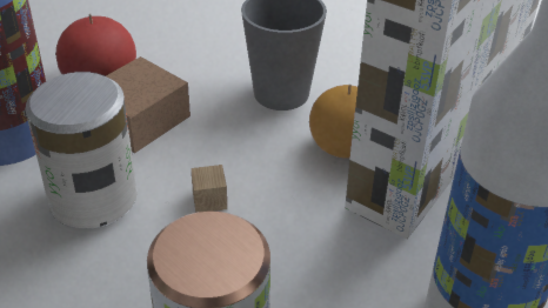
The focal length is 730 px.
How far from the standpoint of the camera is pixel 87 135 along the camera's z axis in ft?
1.739

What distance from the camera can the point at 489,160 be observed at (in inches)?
16.26

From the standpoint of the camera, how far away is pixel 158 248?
43.9cm

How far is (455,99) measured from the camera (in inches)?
21.60

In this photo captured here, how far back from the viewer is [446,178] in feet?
2.048

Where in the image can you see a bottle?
(529,155)

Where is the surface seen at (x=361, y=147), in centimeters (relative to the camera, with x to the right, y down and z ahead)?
(6.7, -0.5, 56.7)

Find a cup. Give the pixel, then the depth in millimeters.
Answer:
[282, 51], 659 millimeters

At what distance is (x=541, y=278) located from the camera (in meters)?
0.461

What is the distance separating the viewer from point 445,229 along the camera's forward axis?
0.485 meters

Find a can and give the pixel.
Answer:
(211,305)

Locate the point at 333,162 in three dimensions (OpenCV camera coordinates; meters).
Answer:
(0.053, 0.007, 0.662)

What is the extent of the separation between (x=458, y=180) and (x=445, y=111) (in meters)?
0.098

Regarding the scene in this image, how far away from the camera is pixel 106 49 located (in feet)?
2.250
